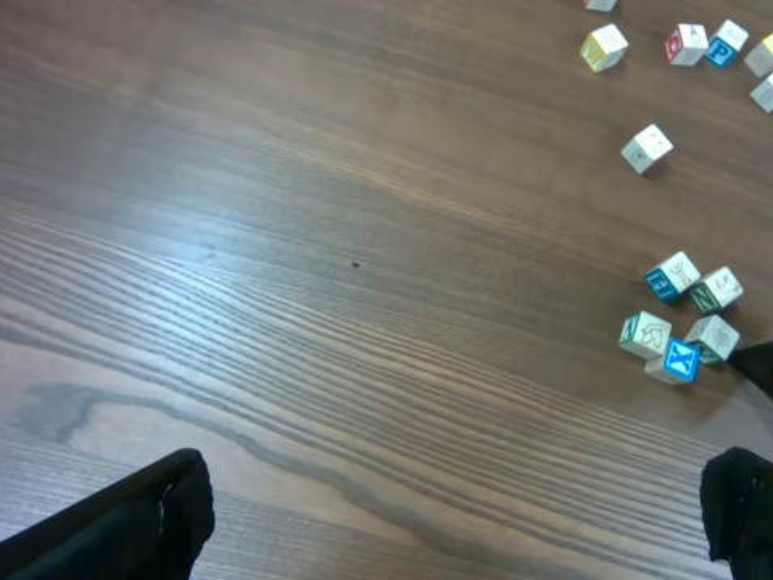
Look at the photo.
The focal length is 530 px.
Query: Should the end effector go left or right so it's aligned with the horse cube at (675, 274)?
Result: right
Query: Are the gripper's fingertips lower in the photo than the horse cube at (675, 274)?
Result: yes
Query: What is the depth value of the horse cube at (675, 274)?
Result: 46.3 cm
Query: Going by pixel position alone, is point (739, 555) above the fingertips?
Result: no
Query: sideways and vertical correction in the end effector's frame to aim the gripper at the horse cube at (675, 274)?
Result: 18.5 cm right, then 11.8 cm down
